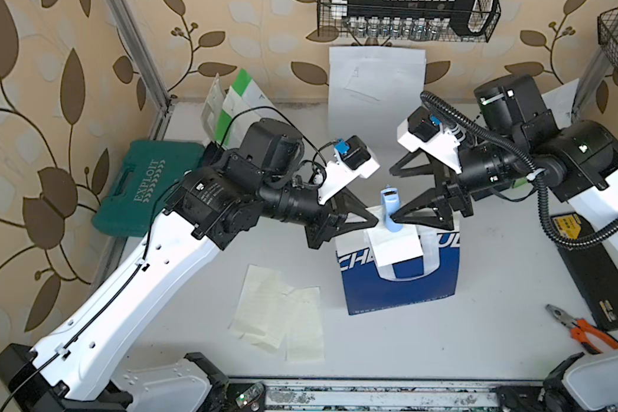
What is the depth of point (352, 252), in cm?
65.9
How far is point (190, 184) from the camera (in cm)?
47.5
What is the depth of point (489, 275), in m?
0.914
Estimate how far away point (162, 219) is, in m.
0.459
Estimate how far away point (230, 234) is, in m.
0.471
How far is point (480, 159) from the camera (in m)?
0.546
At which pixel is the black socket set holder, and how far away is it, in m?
(467, 7), 0.856 m
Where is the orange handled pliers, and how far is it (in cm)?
(575, 326), 82.7 cm
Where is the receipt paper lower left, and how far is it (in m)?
(299, 309), 0.870 m
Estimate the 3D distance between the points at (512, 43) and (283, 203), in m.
0.833
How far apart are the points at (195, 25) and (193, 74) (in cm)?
16.8
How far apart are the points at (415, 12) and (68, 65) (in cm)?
69.9
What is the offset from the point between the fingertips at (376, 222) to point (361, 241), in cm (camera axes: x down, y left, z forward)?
3.1, 2.1, 1.6
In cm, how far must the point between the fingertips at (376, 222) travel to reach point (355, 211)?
5.7
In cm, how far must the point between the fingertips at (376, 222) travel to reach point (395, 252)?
6.4
